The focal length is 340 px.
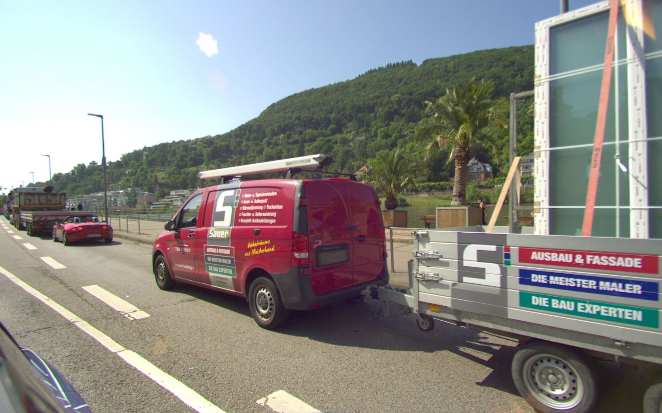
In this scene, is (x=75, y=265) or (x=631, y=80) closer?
(x=631, y=80)

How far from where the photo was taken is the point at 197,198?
5.68 m

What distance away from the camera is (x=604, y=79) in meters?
2.97

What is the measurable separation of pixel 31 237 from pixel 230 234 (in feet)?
63.5

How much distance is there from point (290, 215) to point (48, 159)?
47.8m

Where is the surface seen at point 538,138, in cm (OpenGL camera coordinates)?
(210, 65, -341)

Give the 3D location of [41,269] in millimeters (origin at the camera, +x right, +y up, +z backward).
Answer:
(-7093, -1564, -8589)

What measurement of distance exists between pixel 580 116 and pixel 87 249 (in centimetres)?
1520

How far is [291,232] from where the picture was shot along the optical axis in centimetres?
389

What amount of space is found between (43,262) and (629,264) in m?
12.5

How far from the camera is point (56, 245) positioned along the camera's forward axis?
1405 cm

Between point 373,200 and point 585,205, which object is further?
point 373,200

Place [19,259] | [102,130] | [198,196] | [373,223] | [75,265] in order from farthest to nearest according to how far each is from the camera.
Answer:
[102,130] → [19,259] → [75,265] → [198,196] → [373,223]

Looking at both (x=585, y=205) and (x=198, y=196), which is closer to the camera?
(x=585, y=205)

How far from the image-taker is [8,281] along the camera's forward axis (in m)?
7.16

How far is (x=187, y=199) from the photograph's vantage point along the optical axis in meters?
5.70

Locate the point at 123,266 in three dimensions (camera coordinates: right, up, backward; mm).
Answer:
(-5193, -1533, -8812)

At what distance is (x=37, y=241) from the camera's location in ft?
52.0

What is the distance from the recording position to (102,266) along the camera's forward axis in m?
9.05

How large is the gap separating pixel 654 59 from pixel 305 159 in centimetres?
318

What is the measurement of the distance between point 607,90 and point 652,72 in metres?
0.41

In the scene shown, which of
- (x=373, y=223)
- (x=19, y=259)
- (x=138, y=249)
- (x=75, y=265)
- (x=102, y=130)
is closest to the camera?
(x=373, y=223)

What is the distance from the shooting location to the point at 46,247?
540 inches
